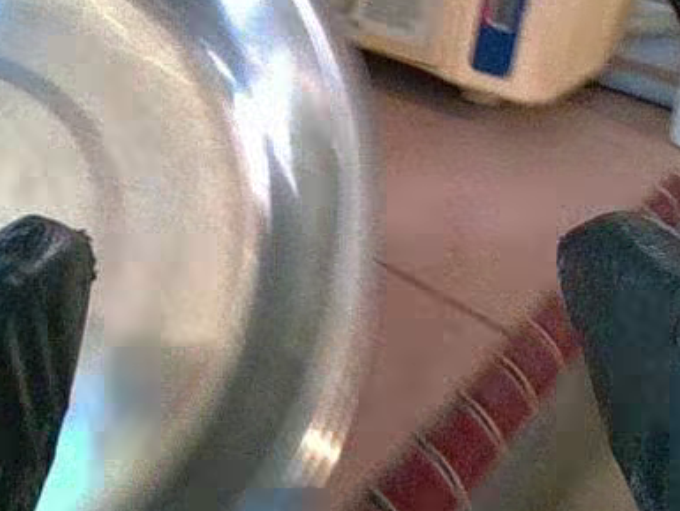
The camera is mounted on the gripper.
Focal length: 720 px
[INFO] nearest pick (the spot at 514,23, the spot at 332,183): The spot at 332,183
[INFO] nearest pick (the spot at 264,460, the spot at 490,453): The spot at 264,460
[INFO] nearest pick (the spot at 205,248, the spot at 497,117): The spot at 205,248
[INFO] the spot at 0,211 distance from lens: 0.141 m
